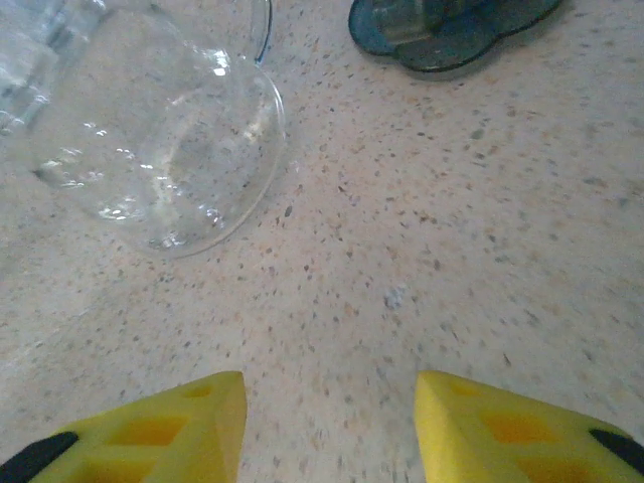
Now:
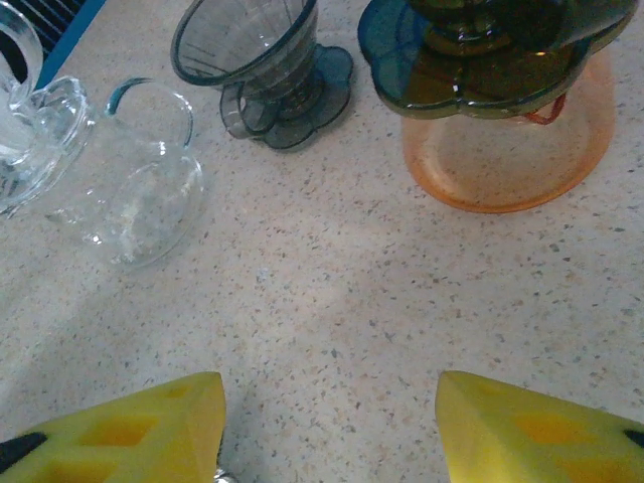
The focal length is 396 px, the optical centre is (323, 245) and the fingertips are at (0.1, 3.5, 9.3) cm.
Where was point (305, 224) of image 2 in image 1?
[478, 213]
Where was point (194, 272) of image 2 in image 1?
[270, 271]
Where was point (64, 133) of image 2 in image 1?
[41, 11]
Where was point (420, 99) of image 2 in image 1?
out of view
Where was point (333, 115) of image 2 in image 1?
[537, 15]
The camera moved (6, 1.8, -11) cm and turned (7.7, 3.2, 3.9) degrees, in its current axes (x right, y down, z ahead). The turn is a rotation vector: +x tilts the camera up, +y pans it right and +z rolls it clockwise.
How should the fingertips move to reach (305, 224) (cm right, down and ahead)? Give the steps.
Match in image 1: (478, 213)
Lens distortion: small
Corrected for the turn = (478, 213) rotated by (-7.7, -3.2, -3.9) degrees = (452, 257)
Disparity in x = 452 - 305 = 147 px
Pixels from centre = 452 - 323 = 129 px
Depth = (focal length · move right - pixels from centre · move ahead) / disparity = (396 · 6 - 129 · (-11)) / 147 = (2376 - (-1419)) / 147 = 3795 / 147 = 25.8 cm
Right of the camera = (x - centre x) · depth / focal length = (305 - 323) · 25.8 / 396 = -1.2 cm
Down from the camera = (y - centre y) · depth / focal length = (224 - 245) · 25.8 / 396 = -1.4 cm
Offset = (right, down, depth) - fingertips = (-1.2, -1.4, 25.8) - (0.1, 3.5, 9.3) = (-1.3, -4.9, 16.5) cm
Between the fingers? no
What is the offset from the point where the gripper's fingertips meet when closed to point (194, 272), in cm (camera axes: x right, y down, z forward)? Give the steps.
Match in image 1: (270, 271)
Lens distortion: small
Corrected for the turn = (270, 271) rotated by (-7.7, -3.2, -3.9) degrees = (250, 330)
Disparity in y = 330 - 272 = 58 px
Pixels from centre = 330 - 245 = 85 px
Depth = (focal length · move down - pixels from centre · move ahead) / disparity = (396 · 1.8 - 85 · (-11)) / 58 = (712.8 - (-935)) / 58 = 1647.8 / 58 = 28.4 cm
Right of the camera = (x - centre x) · depth / focal length = (194 - 323) · 28.4 / 396 = -9.3 cm
Down from the camera = (y - centre y) · depth / focal length = (272 - 245) · 28.4 / 396 = 1.9 cm
Offset = (right, down, depth) - fingertips = (-9.3, 1.9, 28.4) - (0.1, 3.5, 9.3) = (-9.4, -1.6, 19.1) cm
Between the fingers? no
